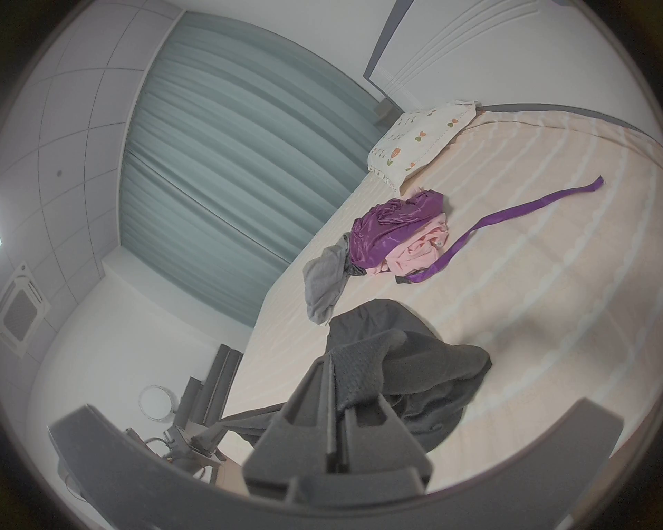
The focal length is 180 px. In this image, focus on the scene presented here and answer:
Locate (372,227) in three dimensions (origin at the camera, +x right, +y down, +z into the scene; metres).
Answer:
(0.104, -0.097, 0.441)

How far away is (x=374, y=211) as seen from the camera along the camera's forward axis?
485 millimetres

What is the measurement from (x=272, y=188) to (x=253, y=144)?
42.9 centimetres

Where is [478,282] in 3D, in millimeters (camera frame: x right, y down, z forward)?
(232, 27, 232)

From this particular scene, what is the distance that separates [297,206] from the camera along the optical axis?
1595 mm

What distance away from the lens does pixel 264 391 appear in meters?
0.621

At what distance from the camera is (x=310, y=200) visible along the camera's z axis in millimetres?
1562

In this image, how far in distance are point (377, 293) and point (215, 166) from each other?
1787mm

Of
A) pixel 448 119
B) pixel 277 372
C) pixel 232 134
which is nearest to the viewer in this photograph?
pixel 448 119

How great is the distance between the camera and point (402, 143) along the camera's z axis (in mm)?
566

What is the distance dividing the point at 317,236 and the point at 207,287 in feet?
6.473

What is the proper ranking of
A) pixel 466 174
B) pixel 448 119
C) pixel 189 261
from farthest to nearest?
pixel 189 261
pixel 448 119
pixel 466 174

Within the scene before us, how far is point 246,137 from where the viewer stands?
3.989ft

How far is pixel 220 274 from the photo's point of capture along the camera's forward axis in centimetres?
210.3

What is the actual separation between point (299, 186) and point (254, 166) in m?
0.442

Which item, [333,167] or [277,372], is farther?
[333,167]

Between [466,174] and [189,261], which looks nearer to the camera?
[466,174]

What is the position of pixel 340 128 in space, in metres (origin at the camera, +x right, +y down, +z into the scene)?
(0.078, -1.088, 1.205)

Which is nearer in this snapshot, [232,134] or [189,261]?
[232,134]

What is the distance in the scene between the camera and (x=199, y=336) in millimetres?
2245

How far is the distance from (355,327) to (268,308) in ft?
3.706

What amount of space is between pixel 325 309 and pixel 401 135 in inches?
31.71

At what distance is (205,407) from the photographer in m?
1.592
